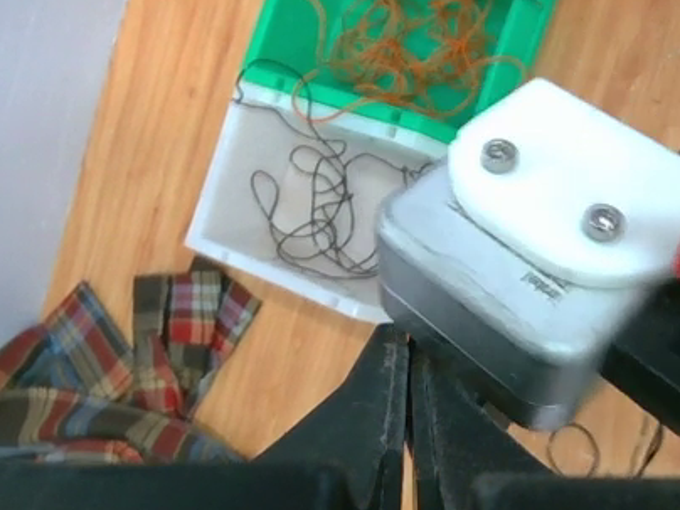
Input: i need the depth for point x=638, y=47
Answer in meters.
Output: 0.459 meters
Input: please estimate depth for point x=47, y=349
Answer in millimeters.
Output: 661 millimeters
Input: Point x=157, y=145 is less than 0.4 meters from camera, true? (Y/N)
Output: N
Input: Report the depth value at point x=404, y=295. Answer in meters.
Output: 0.122 meters
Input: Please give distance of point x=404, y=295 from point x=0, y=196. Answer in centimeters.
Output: 57.2 centimeters
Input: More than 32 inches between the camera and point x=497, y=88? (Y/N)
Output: N
